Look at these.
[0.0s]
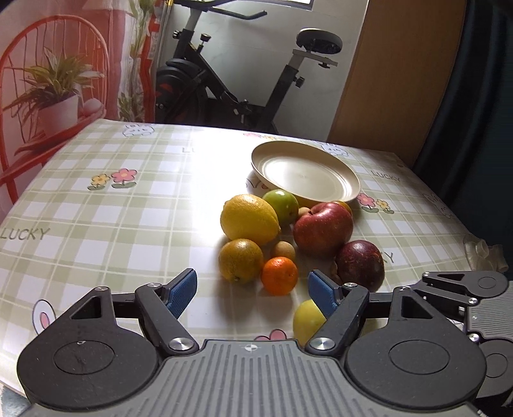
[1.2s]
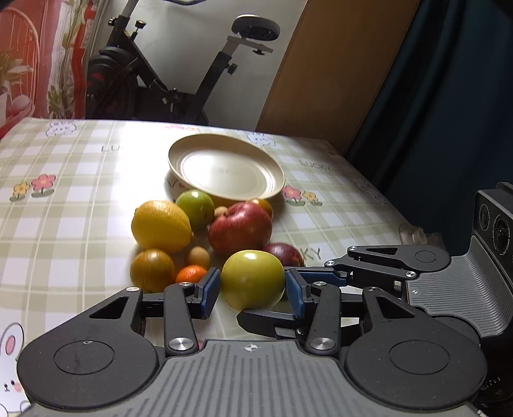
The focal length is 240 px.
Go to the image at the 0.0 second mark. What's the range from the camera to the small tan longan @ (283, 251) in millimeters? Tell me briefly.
I'd say 246 mm.

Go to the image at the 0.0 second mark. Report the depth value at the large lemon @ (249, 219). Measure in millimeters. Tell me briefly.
242 mm or so.

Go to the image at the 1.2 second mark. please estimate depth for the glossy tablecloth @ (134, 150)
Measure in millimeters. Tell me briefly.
370 mm or so.

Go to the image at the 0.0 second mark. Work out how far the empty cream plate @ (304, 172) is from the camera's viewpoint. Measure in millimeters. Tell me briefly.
420 mm.

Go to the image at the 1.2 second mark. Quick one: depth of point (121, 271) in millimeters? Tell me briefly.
That's 214 mm.

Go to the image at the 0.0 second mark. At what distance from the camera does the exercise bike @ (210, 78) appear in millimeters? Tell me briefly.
Somewhere near 1041 mm.

